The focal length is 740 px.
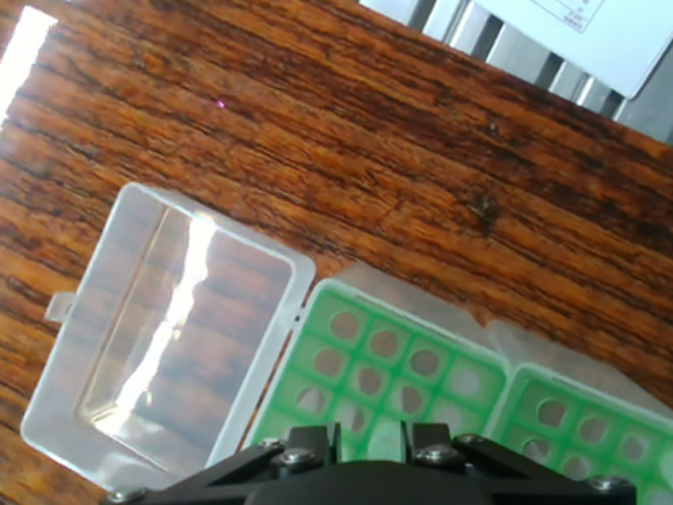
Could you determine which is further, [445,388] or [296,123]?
[296,123]

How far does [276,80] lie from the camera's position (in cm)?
42.3

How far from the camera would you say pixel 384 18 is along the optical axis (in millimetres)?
413

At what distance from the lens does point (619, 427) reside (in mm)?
287

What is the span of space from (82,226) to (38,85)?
85 mm

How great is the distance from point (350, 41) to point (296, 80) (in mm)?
38

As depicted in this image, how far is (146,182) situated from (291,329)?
0.167 meters

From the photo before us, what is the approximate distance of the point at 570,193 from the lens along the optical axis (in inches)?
16.17

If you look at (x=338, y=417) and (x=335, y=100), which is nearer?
(x=338, y=417)

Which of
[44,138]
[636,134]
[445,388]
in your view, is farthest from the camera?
[44,138]

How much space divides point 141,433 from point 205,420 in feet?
0.121

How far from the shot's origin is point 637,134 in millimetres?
404

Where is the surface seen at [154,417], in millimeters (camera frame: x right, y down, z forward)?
(-105, 96, 440)

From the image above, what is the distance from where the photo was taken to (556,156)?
0.410m

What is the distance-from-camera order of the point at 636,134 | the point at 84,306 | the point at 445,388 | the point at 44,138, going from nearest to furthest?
the point at 445,388, the point at 84,306, the point at 636,134, the point at 44,138

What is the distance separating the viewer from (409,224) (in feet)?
1.385

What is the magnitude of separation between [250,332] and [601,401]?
8.33 inches

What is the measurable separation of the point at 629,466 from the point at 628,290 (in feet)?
0.485

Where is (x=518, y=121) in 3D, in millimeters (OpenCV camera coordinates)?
(103, -74, 410)

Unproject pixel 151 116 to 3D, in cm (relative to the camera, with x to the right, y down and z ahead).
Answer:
(-10.7, -7.8, 43.2)

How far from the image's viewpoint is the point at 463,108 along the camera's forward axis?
413 millimetres

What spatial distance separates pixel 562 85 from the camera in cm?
40.7
